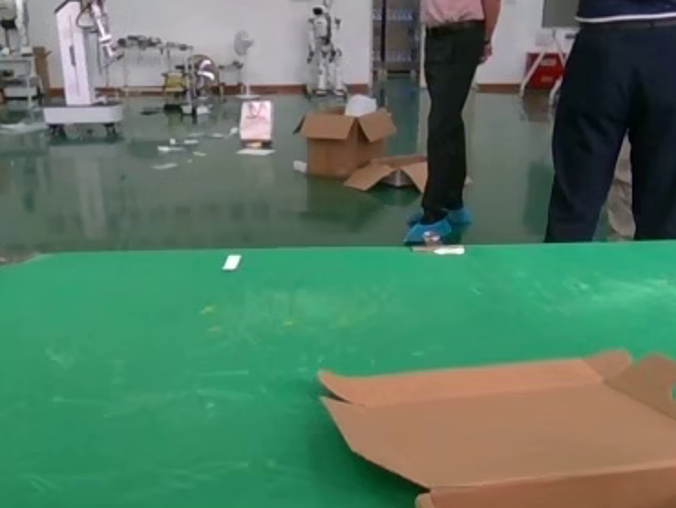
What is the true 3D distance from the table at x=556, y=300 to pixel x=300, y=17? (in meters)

Just about 6.015m.

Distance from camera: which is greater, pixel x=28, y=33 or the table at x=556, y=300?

Pixel x=28, y=33, I'd say.

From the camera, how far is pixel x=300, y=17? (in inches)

It's about 253.5in away.

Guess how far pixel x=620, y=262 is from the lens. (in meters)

Looks like 0.966m.

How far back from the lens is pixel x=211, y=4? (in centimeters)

Roughly 630.3cm.

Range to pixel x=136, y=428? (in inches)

About 22.4in.

